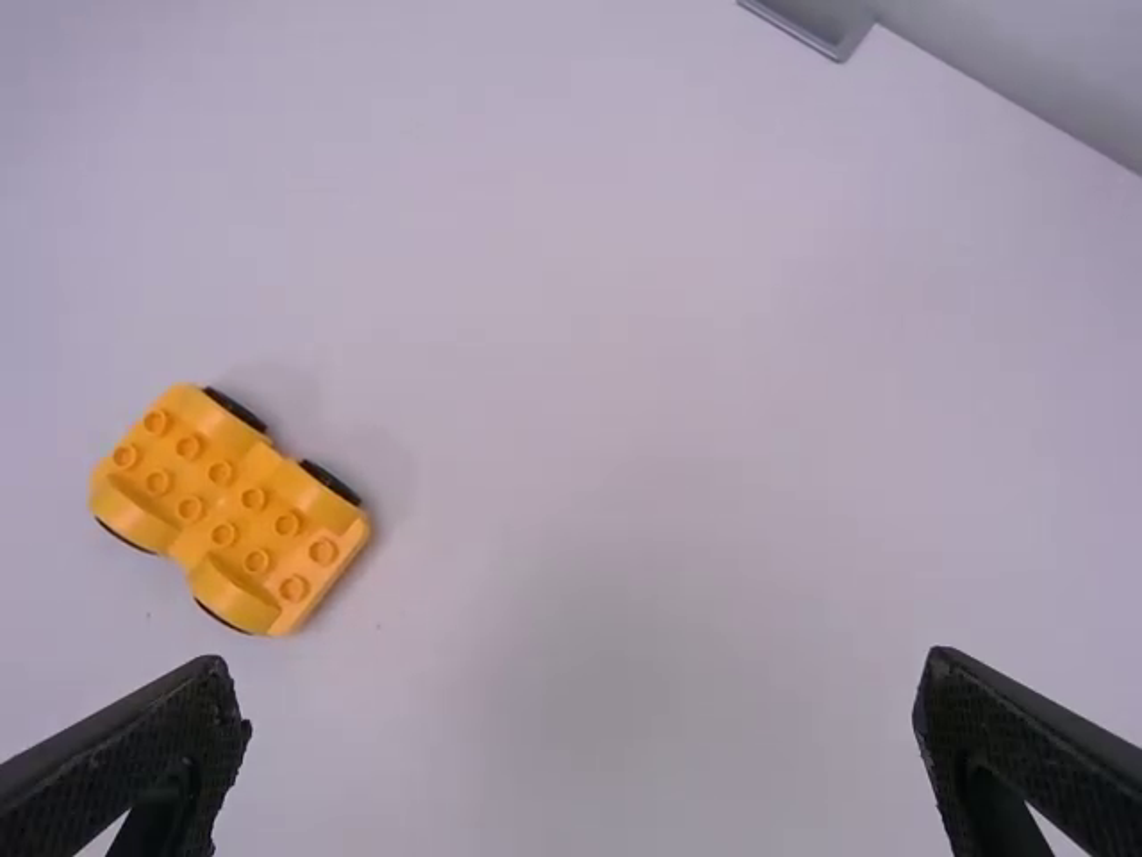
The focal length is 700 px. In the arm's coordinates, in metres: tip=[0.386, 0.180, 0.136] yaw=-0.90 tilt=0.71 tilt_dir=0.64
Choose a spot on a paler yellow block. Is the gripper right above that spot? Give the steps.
Paler yellow block: at (197, 490)
Going straight down, the gripper lands at: (568, 647)
Error right in the picture ≈ -0.135 m
Error up in the picture ≈ 0.056 m
Picture right, in the arm's axes = (cos(yaw), sin(yaw)) = (cos(-0.90), sin(-0.90)) = (0.622, -0.783)
Picture up, in the arm's axes = (-sin(yaw), cos(yaw)) = (0.783, 0.622)
Move = error right × picture right + error up × picture up = -0.135 × (0.622, -0.783) + 0.056 × (0.783, 0.622) = (-0.040, 0.141) m
New position = tip + move = (0.386, 0.180) + (-0.040, 0.141) = (0.346, 0.321) m
Distance to move = √((-0.040)² + 0.141²) = 0.147 m
Lined up (within 0.02 m)? 0.147 ≥ 0.02, so no
